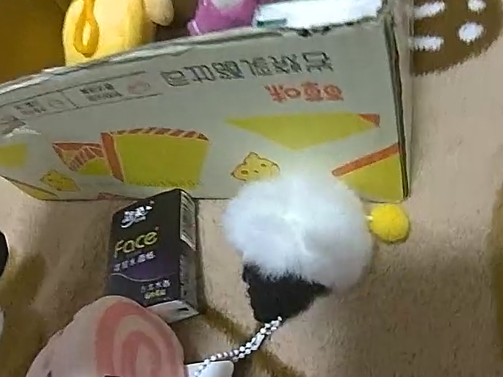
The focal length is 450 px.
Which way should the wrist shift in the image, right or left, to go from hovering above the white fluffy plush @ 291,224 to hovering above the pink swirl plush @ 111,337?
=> left
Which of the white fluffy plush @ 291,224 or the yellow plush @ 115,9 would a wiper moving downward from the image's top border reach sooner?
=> the yellow plush
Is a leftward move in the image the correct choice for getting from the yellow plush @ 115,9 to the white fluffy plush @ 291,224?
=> no
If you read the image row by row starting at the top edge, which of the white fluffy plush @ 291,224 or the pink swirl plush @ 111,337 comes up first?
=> the white fluffy plush
